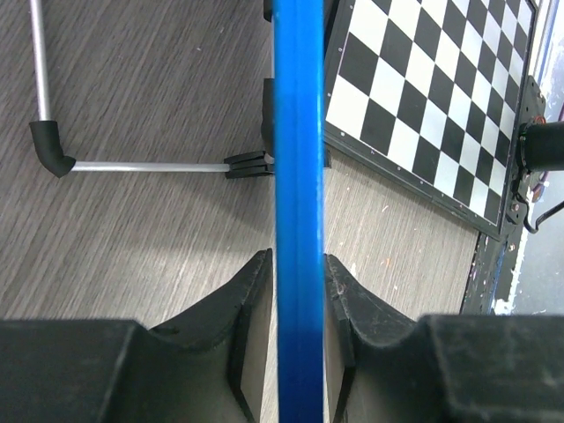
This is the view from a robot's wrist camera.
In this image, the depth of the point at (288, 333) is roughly 3.8 inches.
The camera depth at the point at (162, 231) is 8.7 inches.
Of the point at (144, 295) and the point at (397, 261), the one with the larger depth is the point at (397, 261).
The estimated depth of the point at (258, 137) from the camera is 10.0 inches.
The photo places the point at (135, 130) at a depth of 8.2 inches.
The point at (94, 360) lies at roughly 1.3 inches from the camera.
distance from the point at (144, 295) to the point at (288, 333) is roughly 5.7 inches
